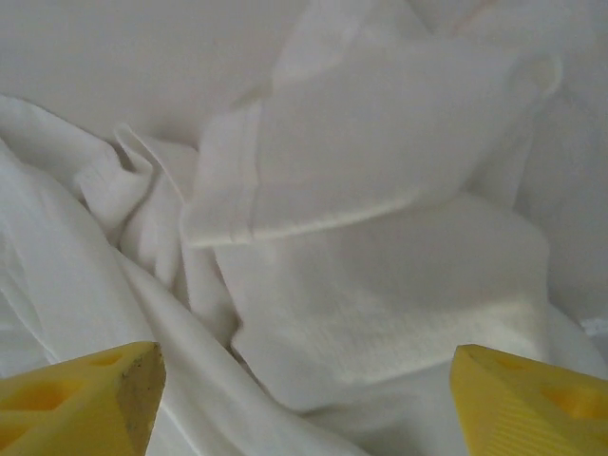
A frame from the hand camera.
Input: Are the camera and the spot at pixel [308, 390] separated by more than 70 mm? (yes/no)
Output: Yes.
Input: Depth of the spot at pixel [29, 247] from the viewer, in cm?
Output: 19.8 cm.
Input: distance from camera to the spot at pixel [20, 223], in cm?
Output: 20.0 cm.
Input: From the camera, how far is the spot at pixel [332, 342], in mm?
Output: 124 mm.
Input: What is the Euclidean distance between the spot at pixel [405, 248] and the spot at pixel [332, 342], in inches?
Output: 1.5 in.
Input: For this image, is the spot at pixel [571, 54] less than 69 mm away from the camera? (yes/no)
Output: No.
